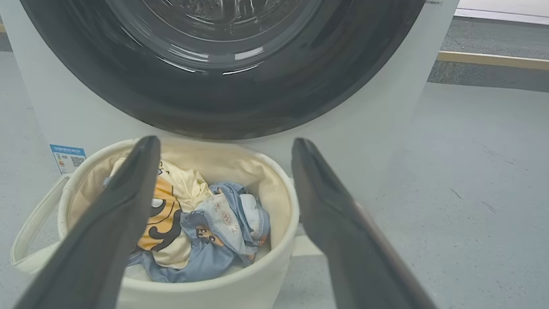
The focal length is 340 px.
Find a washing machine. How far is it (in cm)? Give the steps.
Position in the image: (226, 4)
Edge pixels: (8, 37), (443, 37)
Apparent size = 443 - 8 = 435 px
Actual size ≈ 59.2 cm
Depth = focal length * actual size / apparent size = 340 * 59.2 / 435 = 46.3 cm
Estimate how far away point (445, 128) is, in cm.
93.5
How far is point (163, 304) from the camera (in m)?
0.357
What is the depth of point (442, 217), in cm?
68.0
